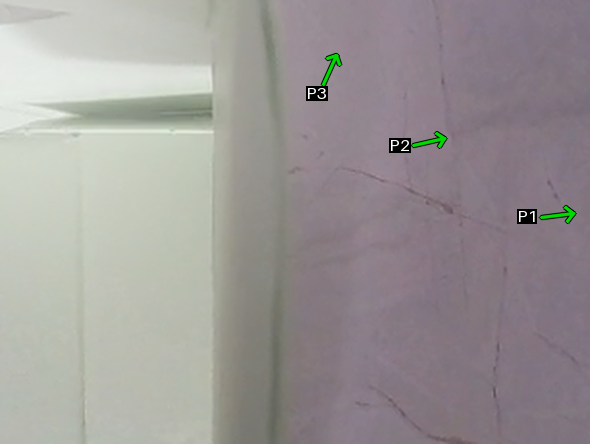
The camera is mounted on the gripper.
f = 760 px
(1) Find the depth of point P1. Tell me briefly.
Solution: Looks like 17.7 centimetres.
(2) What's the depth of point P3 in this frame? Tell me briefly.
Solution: 17.5 centimetres from the camera.
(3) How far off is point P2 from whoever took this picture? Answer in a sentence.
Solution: I'd say 17.6 centimetres.
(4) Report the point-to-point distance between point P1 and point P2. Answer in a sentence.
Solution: I'd say 3.4 centimetres.
